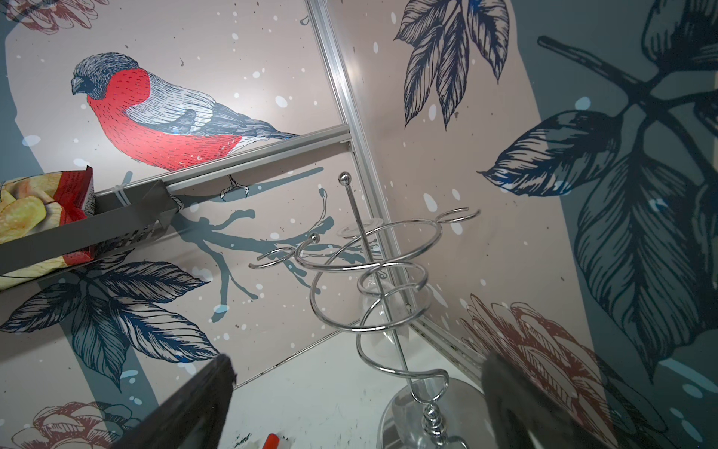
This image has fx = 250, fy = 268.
L/R offset from the jaws to the chrome spiral stand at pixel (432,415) (cm) ... right 8
the chrome spiral stand observed depth (cm) ... 29
Wrist camera up/down from the gripper's centerline toward the chrome spiral stand ... down
